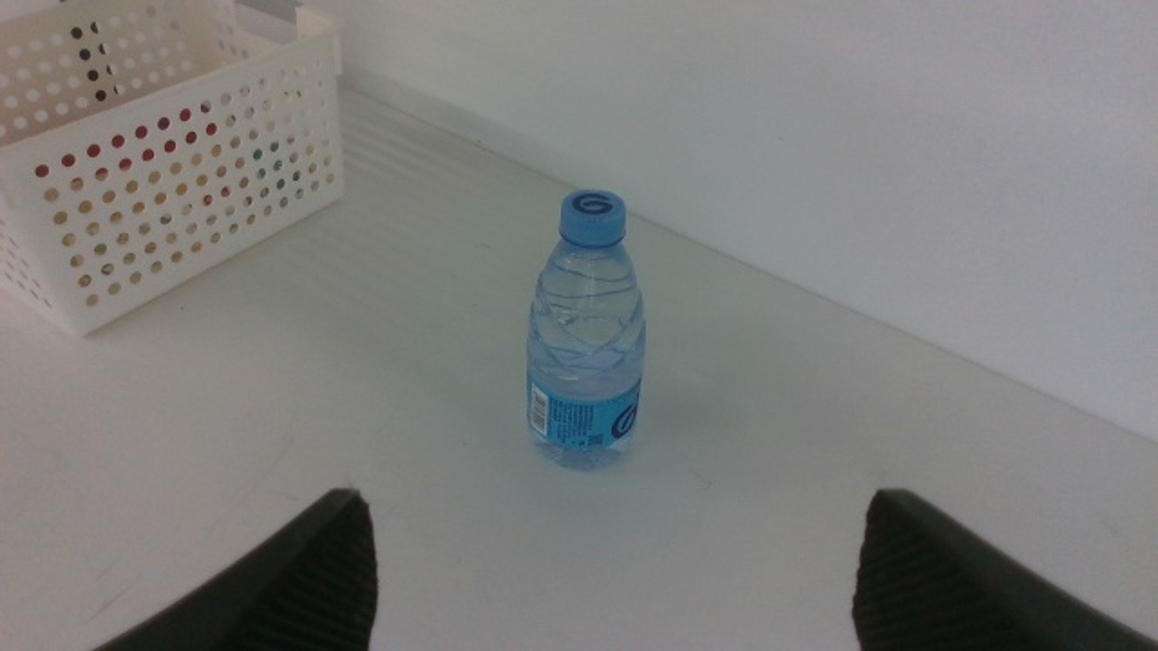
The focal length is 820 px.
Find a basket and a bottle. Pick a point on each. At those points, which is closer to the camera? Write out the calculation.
Basket: pixel (170, 138), depth ≈ 52.3 cm
Bottle: pixel (585, 328), depth ≈ 41.1 cm
Comparison: 41.1 < 52.3
Closer: bottle
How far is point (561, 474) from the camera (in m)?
0.475
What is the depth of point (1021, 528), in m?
0.458
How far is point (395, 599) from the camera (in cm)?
40.9
